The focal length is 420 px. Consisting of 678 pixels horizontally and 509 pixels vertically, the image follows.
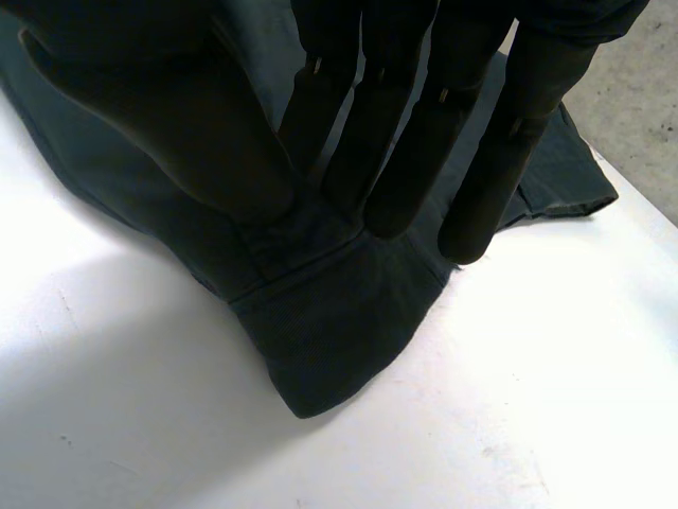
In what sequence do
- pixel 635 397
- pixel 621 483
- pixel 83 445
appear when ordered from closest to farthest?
pixel 83 445, pixel 621 483, pixel 635 397

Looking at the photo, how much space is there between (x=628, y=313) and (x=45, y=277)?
0.345m

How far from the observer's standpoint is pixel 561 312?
0.818 ft

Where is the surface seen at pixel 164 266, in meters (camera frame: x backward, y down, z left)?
(-0.139, 0.005, 0.057)

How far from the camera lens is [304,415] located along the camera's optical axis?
0.126 meters

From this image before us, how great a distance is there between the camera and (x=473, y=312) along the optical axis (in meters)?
0.206

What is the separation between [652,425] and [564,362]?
0.199ft

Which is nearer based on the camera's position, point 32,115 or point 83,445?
point 83,445

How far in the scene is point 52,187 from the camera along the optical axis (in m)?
0.137

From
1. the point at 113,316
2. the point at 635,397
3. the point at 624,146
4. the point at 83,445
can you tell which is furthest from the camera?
the point at 624,146

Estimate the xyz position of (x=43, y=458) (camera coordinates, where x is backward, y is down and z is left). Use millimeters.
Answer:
(-93, 47, 65)

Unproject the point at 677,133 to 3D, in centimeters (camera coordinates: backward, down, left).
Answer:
(-55.2, -15.7, -45.7)

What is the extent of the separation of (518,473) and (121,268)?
16.0cm

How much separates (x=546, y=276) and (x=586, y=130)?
473 millimetres

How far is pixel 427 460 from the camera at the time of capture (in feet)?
0.465

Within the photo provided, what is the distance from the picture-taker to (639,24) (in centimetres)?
55.7

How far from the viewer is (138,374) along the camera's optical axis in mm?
114

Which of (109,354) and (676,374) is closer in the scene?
(109,354)

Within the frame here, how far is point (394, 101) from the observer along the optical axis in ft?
0.415

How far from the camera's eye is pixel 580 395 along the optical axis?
20.7 centimetres

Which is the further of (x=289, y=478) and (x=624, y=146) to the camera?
(x=624, y=146)

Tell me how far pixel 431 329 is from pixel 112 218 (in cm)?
13.3

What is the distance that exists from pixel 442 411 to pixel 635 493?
104 mm
